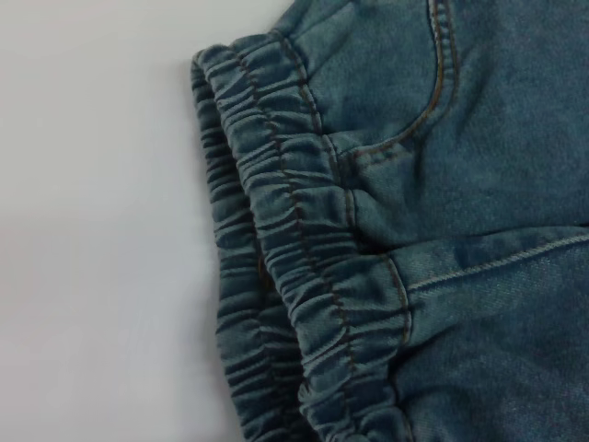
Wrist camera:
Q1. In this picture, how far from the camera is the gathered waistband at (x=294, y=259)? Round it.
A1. Roughly 23 cm.

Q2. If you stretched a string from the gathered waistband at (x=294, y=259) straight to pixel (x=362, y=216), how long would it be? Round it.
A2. I get 3 cm.

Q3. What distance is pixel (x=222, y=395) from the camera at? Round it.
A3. Looks like 23 cm.

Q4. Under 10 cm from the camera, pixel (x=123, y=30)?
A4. No.

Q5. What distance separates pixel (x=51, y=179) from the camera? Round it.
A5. It's about 25 cm away.

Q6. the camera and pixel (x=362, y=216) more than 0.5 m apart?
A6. No.

